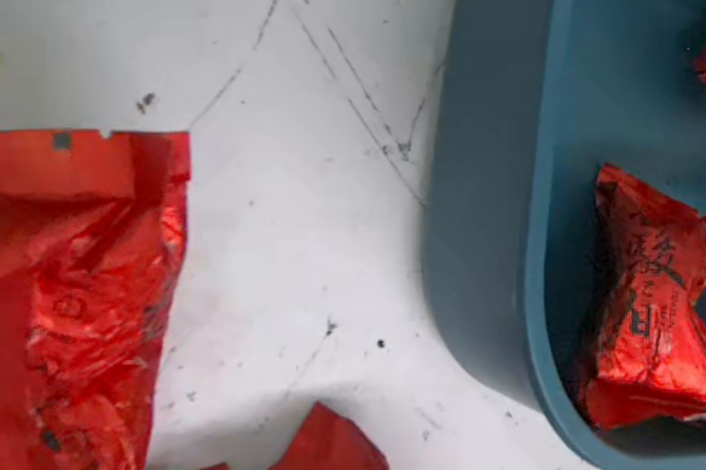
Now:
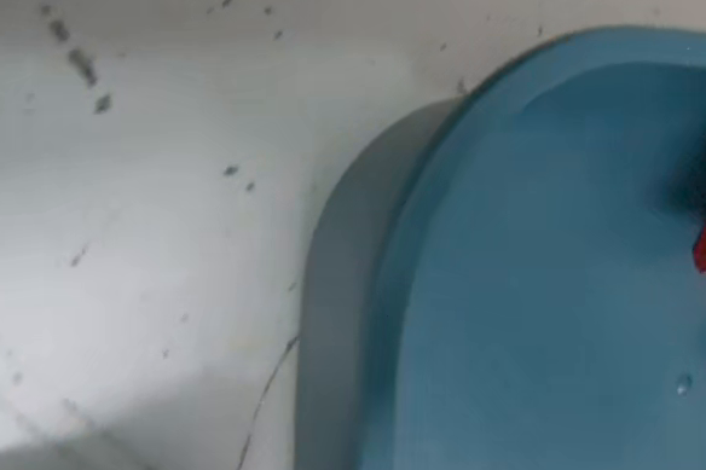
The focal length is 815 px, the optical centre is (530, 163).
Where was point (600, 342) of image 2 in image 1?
[634, 124]
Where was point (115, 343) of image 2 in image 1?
[360, 2]
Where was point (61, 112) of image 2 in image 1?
out of view
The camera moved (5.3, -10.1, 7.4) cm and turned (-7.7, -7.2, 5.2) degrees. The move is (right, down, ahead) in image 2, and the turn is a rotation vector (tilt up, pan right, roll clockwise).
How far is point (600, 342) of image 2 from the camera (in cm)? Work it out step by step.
Match in image 1: (634, 124)
Lens distortion: small, but non-square pixels can throw off triangulation
Depth ≈ 21.1 cm
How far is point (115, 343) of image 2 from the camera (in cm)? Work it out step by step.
Match in image 1: (360, 2)
Lens distortion: small, but non-square pixels can throw off triangulation
Depth ≈ 15.2 cm
